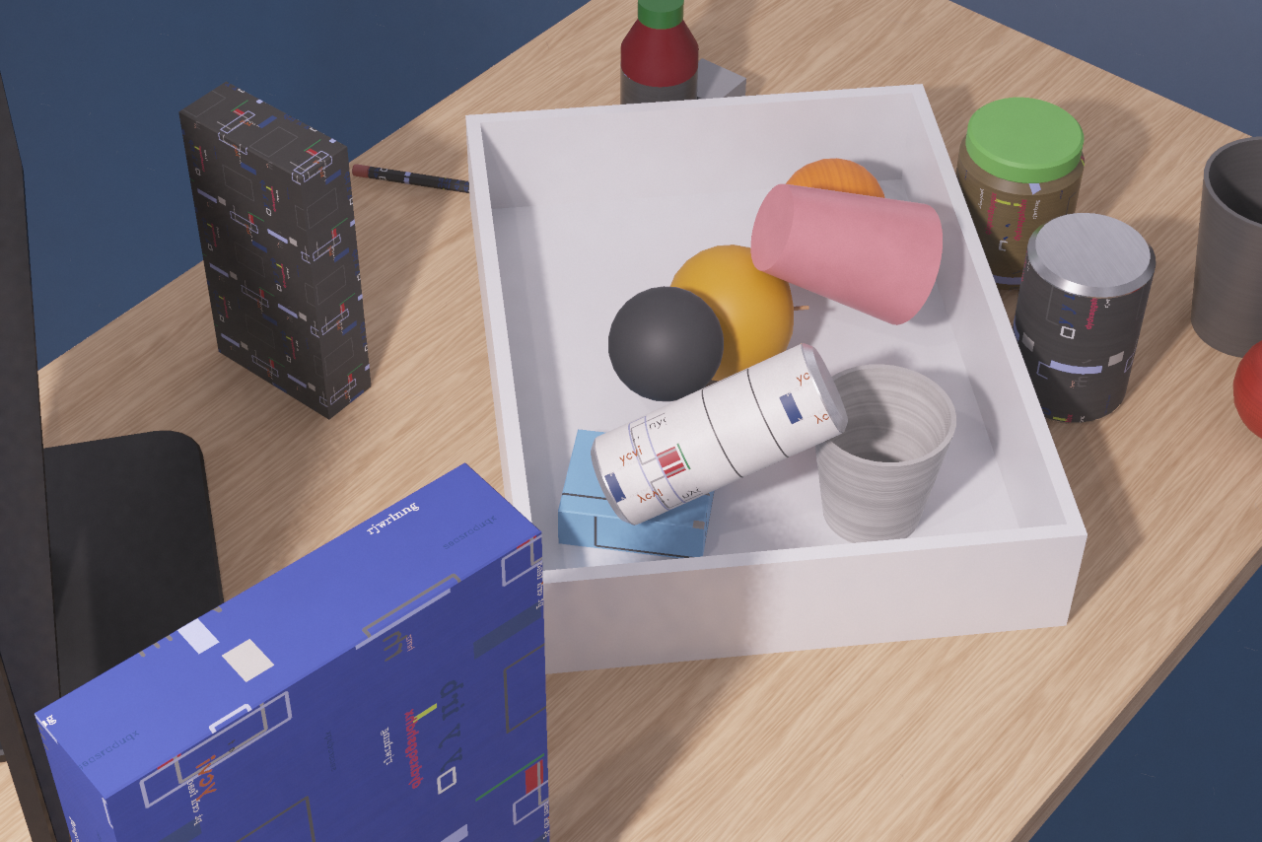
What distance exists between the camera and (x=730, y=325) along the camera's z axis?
4.256ft

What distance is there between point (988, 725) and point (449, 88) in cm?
203.5

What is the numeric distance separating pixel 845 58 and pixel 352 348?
1.572 ft

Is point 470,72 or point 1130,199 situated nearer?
point 1130,199

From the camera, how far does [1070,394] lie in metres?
1.31

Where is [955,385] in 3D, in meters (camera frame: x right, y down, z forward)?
(0.199, -0.022, 1.355)

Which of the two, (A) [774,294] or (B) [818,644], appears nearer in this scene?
(B) [818,644]

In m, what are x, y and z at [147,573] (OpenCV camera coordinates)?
(-0.269, 0.085, 1.231)

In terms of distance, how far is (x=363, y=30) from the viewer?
3158 millimetres

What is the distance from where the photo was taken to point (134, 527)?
49.41 inches

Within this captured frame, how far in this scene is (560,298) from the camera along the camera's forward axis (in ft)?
4.62

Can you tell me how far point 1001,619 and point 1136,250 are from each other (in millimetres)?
236

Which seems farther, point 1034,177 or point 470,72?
point 470,72

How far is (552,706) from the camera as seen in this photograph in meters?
1.18

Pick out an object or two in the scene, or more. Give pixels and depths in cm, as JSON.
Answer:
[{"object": "can", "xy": [1082, 313], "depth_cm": 126.8}]

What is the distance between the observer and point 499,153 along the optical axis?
143.7 centimetres

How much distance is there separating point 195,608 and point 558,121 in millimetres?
411

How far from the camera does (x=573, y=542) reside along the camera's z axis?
4.121 ft
